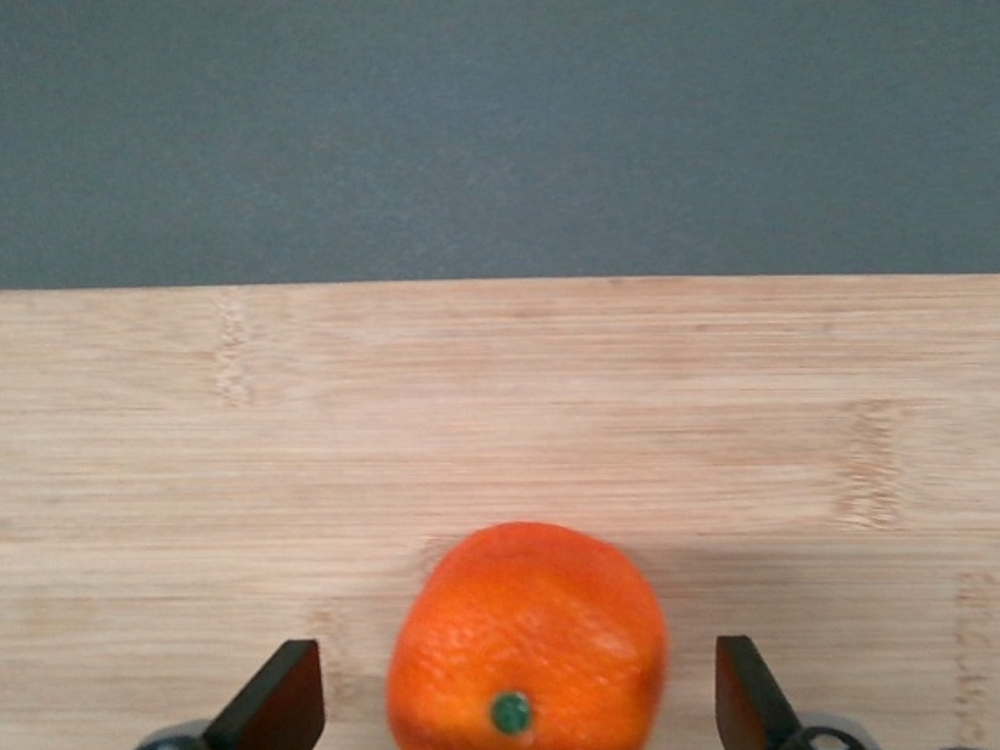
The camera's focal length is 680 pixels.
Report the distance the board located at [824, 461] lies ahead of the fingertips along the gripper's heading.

1.2 in.

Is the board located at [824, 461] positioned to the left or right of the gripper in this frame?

Right.

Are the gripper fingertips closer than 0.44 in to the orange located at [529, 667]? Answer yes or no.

No.

